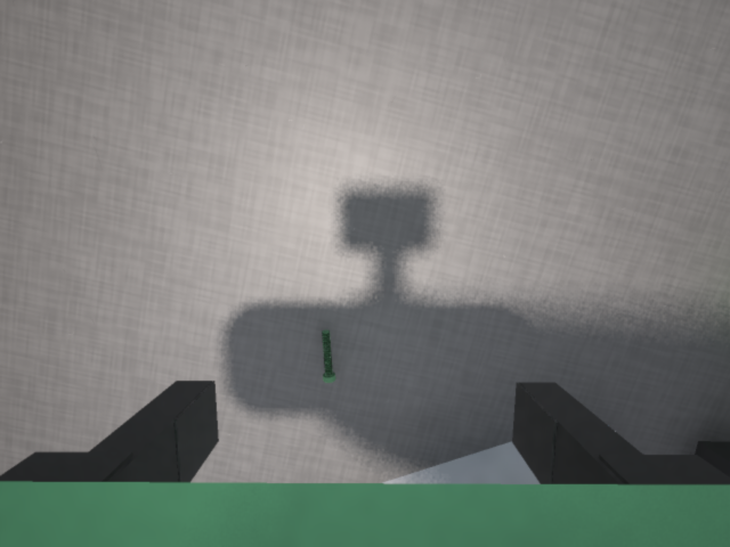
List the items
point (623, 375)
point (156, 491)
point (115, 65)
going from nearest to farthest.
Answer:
point (156, 491) → point (115, 65) → point (623, 375)

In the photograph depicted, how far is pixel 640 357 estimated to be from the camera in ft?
0.684

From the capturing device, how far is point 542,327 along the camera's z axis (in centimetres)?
20.4

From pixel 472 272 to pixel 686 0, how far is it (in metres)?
0.177

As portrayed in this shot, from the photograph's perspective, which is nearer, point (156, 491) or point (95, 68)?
point (156, 491)

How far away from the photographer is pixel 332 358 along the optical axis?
0.205 m

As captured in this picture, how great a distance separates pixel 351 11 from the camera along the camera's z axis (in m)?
0.171

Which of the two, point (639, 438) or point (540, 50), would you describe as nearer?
point (540, 50)

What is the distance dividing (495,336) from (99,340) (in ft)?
0.786

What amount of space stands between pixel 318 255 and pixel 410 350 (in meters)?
0.080

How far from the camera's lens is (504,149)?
0.605ft

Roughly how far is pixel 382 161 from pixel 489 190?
0.063 m

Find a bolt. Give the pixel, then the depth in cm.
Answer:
[327, 358], 19.9 cm

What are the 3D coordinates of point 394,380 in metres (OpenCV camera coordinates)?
(0.018, 0.067, 0.208)

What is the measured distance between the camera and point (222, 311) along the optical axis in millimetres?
198

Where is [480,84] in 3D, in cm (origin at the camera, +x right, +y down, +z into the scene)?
(6.2, -10.1, 17.8)

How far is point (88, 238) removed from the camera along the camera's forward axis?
0.189 metres

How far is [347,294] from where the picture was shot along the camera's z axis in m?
0.198
